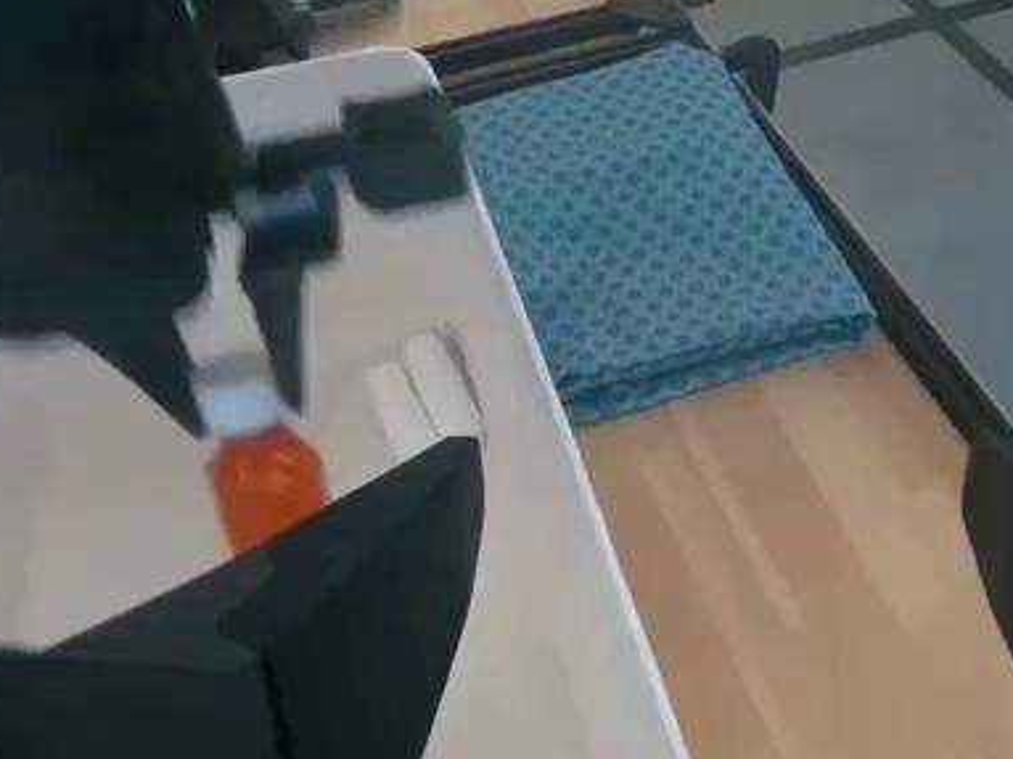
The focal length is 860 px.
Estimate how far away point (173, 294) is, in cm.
24.1
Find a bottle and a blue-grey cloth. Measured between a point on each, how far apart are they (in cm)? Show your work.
Bottle: pixel (263, 466), depth ≈ 31.5 cm
Blue-grey cloth: pixel (681, 271), depth ≈ 56.4 cm
Difference in the image plane ≈ 19.2 cm
Depth difference = 56.4 − 31.5 = 24.9 cm
Total distance = √(difference in the image plane² + depth difference²) = √(19.2² + 24.9²) = 31.4 cm
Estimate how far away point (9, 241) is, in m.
0.22
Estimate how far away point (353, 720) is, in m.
0.07
